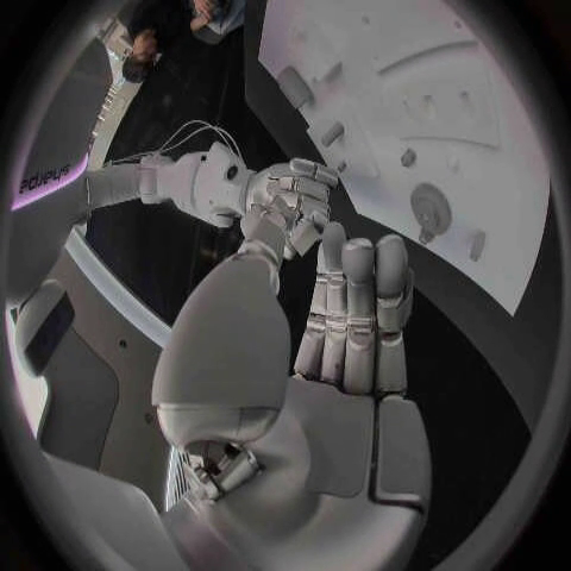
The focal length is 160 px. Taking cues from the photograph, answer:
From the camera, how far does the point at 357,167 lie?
249 mm

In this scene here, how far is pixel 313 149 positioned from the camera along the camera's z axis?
0.368 metres

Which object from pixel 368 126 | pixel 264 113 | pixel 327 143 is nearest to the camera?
pixel 368 126

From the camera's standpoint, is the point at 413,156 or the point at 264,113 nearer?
the point at 413,156

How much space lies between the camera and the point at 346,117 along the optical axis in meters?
0.180

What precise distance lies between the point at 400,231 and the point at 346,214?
27.7 cm

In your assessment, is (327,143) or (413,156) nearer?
(413,156)

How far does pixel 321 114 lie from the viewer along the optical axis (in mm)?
225

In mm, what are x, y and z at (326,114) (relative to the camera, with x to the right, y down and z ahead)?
(70, -240, 214)

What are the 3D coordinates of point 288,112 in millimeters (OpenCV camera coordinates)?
(6, -351, 314)

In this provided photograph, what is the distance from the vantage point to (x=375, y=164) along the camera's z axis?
0.681ft

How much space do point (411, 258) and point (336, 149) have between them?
25.4cm

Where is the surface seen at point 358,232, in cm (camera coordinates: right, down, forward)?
(26.3, -15.8, 53.7)

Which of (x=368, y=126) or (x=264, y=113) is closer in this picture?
(x=368, y=126)

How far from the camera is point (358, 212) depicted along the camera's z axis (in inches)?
16.32

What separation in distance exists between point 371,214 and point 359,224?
123 mm

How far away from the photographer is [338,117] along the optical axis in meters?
0.195

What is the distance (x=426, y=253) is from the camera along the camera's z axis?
232 mm

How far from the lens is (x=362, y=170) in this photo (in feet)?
0.806

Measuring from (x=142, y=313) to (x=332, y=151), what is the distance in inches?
80.93

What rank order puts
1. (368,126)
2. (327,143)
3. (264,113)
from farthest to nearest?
(264,113) > (327,143) > (368,126)

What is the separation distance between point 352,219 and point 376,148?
343mm

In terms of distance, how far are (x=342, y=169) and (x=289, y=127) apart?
235 mm
